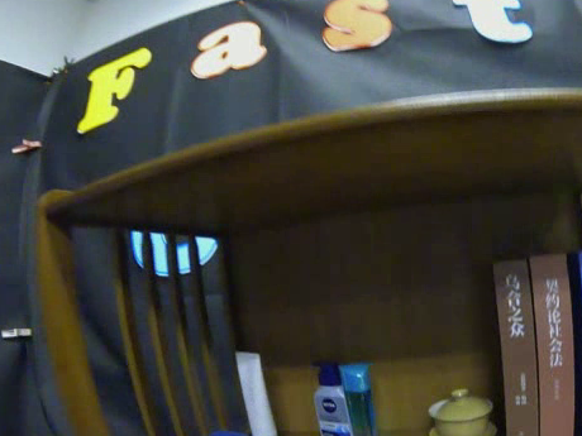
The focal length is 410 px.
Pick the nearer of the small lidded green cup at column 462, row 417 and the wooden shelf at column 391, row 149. wooden shelf
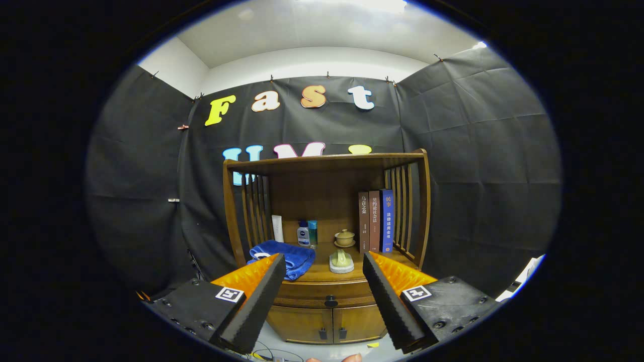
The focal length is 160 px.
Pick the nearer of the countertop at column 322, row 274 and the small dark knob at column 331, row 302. small dark knob
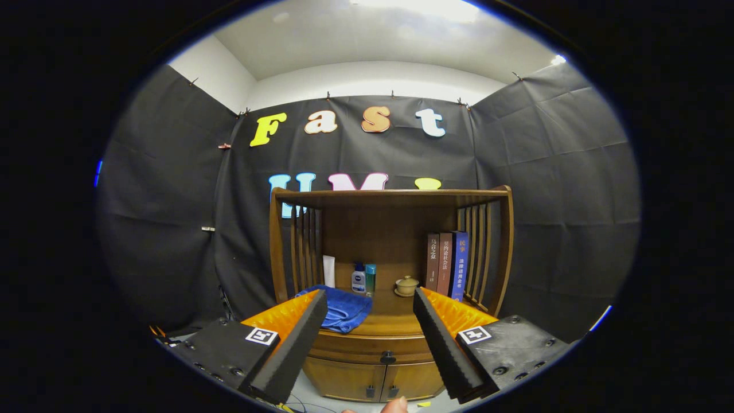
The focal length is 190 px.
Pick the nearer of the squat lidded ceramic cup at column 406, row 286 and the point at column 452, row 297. point at column 452, row 297
